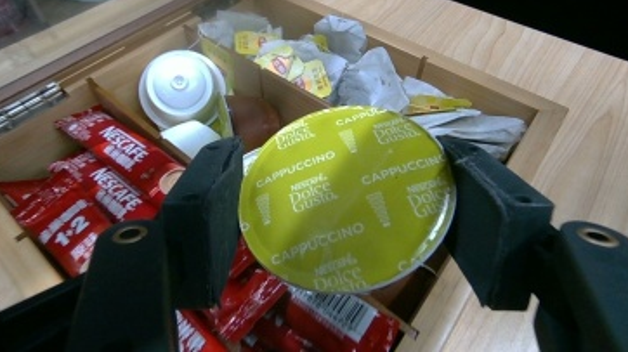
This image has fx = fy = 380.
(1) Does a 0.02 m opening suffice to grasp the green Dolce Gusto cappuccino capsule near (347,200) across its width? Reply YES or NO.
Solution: NO
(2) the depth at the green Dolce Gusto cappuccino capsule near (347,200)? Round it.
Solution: about 3 in
